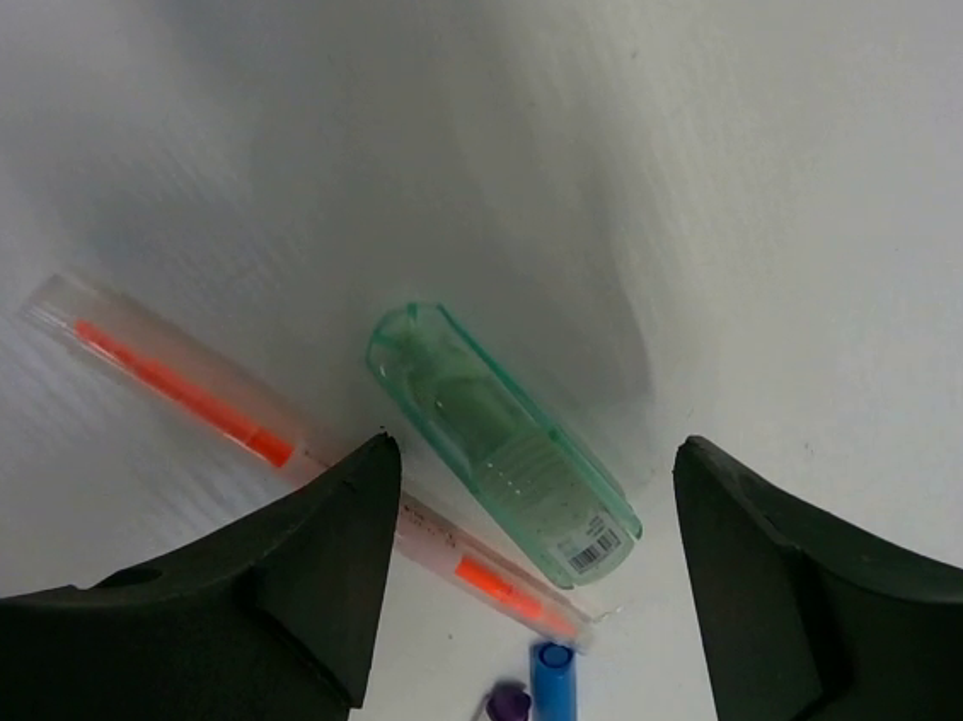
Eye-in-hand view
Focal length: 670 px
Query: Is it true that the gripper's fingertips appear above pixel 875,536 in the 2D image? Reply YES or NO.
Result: YES.
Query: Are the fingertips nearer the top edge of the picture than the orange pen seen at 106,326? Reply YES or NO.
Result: NO.
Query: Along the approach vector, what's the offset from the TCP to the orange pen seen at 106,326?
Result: Roughly 0.6 centimetres.
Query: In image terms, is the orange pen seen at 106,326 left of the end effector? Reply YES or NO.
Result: YES.
